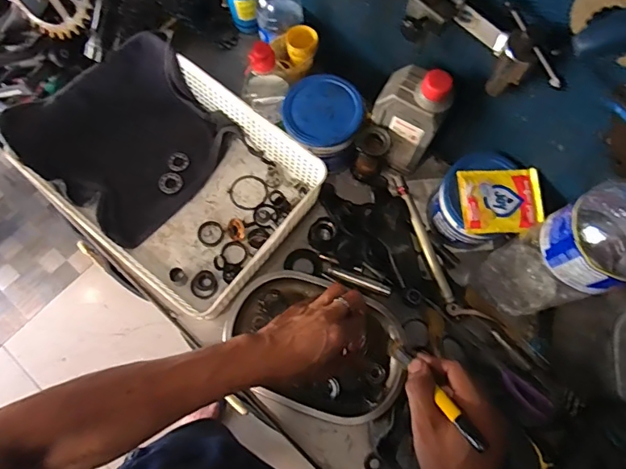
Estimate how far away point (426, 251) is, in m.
0.602
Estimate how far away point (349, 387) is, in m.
0.562
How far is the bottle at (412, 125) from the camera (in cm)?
57.8
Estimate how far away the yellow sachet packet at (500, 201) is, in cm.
55.7
